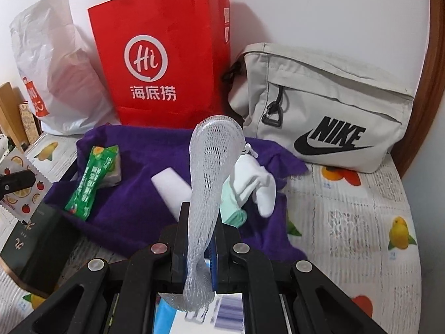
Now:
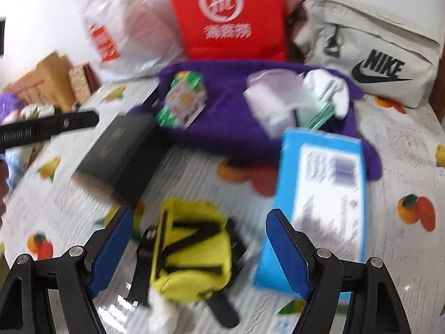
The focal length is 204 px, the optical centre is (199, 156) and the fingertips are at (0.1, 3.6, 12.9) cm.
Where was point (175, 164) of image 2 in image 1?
[84, 256]
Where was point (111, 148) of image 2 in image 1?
[23, 242]
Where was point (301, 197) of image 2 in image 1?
out of view
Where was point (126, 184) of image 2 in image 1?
[38, 275]
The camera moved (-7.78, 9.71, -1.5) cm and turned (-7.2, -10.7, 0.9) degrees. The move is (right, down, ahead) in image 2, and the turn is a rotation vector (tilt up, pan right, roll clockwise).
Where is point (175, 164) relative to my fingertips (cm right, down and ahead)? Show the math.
Same point in image 1: (84, 256)
Lens distortion: too large to triangulate
Estimated depth ≈ 27.8 cm
Right of the camera ≈ -3.4 cm
Down from the camera ≈ 1.0 cm
From the fingertips = (right, down, depth) - fingertips = (-3.4, 1.0, 27.8) - (0.1, 3.6, 12.9) = (-3.5, -2.6, 14.9) cm
Is that point where the fingertips would close? no
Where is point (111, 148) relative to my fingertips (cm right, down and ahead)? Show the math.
Same point in image 1: (23, 242)
Lens distortion: too large to triangulate
Estimated depth ≈ 23.3 cm
Right of the camera ≈ -10.8 cm
Down from the camera ≈ -1.0 cm
From the fingertips = (right, down, depth) - fingertips = (-10.8, -1.0, 23.3) - (0.1, 3.6, 12.9) = (-10.9, -4.6, 10.4) cm
Is that point where the fingertips would close? no
